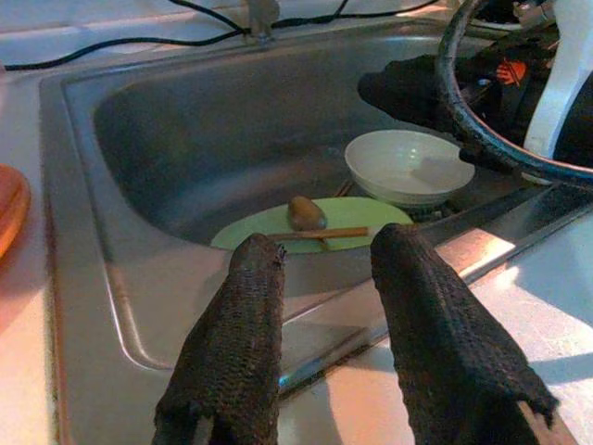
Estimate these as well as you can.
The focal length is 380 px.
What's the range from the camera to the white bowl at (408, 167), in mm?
Around 492 mm.
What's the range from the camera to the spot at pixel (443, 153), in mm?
Around 504 mm.
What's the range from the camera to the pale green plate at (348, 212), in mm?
Around 452 mm.
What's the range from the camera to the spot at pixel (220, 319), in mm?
Around 68 mm.
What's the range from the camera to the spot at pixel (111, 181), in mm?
Around 215 mm.
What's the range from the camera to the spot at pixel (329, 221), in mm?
Around 445 mm.
